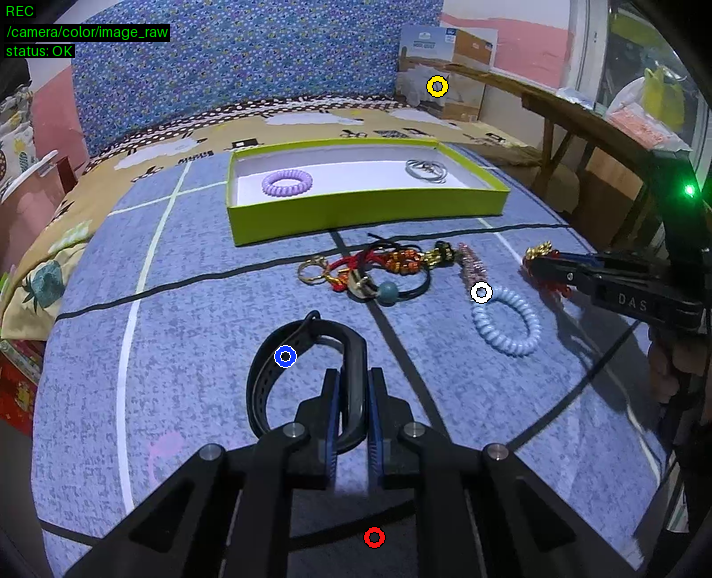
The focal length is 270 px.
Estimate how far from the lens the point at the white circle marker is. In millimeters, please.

173

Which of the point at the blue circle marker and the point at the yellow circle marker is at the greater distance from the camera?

point at the yellow circle marker

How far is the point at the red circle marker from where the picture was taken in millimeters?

80

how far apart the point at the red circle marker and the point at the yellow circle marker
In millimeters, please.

1465

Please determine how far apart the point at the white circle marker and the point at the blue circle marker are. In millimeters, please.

133

